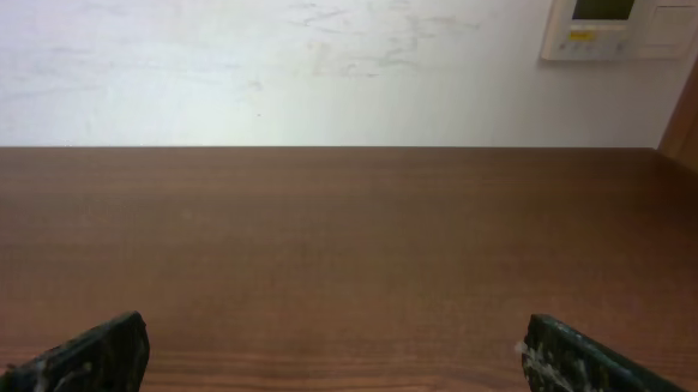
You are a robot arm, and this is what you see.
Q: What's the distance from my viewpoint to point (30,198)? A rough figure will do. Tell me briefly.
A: Roughly 464 millimetres.
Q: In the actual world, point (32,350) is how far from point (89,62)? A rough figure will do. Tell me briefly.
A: approx 422 millimetres
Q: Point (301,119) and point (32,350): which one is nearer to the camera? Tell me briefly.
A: Point (32,350).
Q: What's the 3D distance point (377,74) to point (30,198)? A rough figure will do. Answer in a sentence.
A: The distance is about 482 millimetres.
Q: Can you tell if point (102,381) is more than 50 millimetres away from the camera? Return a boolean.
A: True
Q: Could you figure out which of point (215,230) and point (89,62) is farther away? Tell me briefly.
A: Point (89,62).
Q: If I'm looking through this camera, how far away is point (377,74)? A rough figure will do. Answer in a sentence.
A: I'd estimate 573 millimetres.
